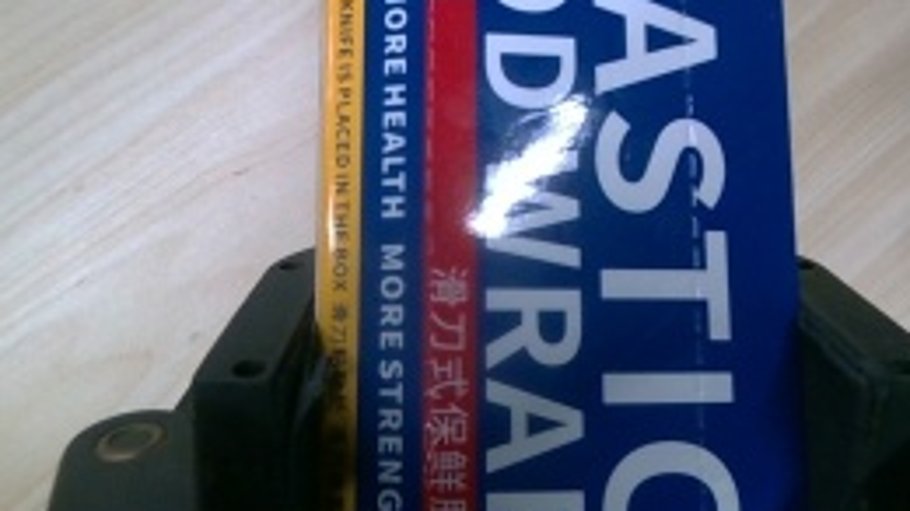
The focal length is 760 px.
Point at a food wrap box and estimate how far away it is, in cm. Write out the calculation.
Location: (561, 428)
Edges: (320, 252), (792, 252)
Apparent size = 792 - 320 = 472 px
Real size: about 5.4 cm
Distance = focal length * real size / apparent size = 760 * 5.4 / 472 = 8.7 cm
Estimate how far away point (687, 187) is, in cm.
8.7
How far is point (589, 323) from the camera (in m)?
0.08
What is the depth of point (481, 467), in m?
0.08
